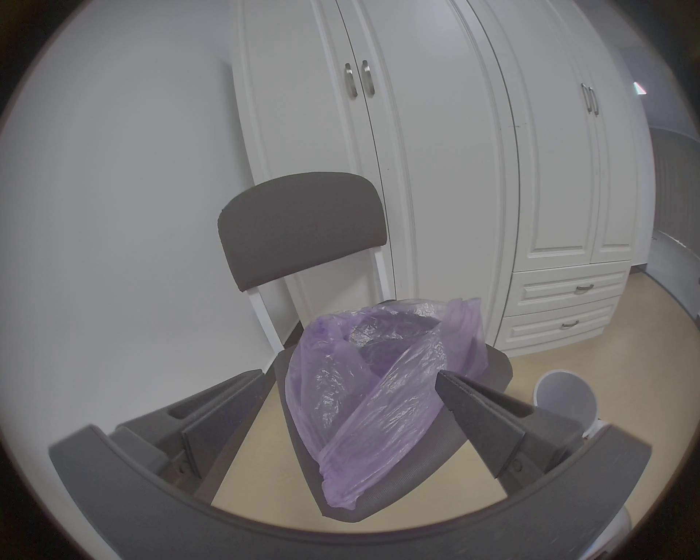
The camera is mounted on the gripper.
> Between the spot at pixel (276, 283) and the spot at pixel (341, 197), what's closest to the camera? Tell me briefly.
The spot at pixel (341, 197), by the look of it.
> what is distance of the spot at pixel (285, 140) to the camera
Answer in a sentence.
That's 46.2 centimetres.
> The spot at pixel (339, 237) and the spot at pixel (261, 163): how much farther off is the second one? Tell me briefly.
7.7 centimetres more distance.
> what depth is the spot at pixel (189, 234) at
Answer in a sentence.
The spot at pixel (189, 234) sits about 51.4 centimetres away.
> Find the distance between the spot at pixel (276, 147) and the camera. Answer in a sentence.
The depth is 47.5 centimetres.
